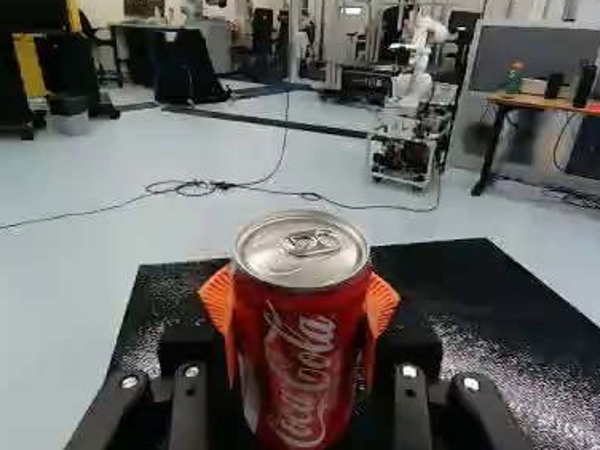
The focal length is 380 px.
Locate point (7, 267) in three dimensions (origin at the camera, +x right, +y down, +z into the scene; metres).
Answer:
(-1.360, 0.198, 1.782)

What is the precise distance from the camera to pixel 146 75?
21.629ft

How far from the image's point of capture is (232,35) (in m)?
7.761

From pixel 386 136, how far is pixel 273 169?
946 mm

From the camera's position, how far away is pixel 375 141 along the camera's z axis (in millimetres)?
3293

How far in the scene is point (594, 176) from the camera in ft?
9.476

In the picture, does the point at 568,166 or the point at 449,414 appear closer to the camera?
the point at 449,414

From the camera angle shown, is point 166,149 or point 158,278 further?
point 166,149

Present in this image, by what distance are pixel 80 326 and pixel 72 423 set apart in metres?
0.431

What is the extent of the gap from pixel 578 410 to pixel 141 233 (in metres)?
2.112

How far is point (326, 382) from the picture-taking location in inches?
6.51

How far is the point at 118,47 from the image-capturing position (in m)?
6.614

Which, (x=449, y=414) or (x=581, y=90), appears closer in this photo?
(x=449, y=414)

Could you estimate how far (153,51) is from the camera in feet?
19.526

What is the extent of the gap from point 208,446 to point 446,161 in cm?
338.1

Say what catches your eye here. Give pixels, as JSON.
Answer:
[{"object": "red drink can", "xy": [300, 350]}]

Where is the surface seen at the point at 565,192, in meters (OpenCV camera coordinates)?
(2.131, -0.260, 3.031)

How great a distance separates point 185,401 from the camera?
0.386 ft
